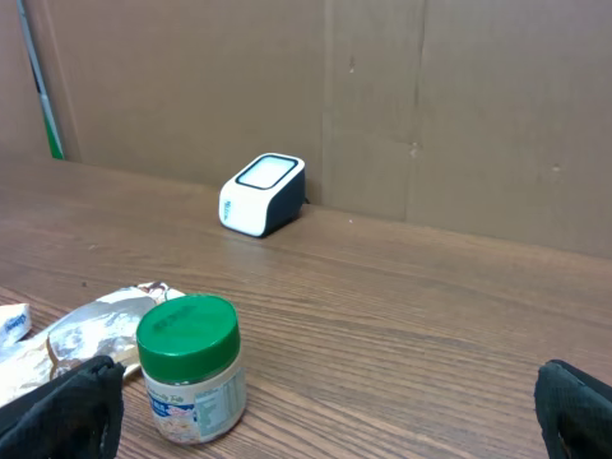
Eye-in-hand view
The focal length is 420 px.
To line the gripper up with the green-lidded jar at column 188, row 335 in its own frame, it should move 99 mm left and 103 mm down.
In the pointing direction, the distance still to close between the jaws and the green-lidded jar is 141 mm.
